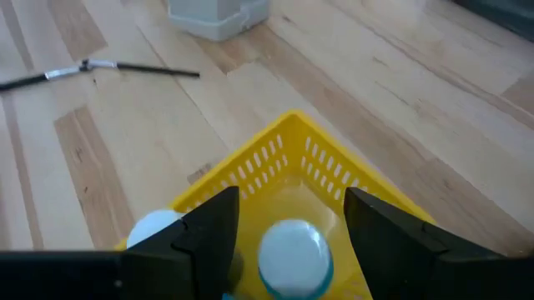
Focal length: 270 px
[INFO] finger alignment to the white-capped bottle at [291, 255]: Left: 0.1 cm; down: 1.6 cm.
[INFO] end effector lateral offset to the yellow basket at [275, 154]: Left: 0.4 cm.
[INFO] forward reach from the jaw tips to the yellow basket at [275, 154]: 8.8 cm.
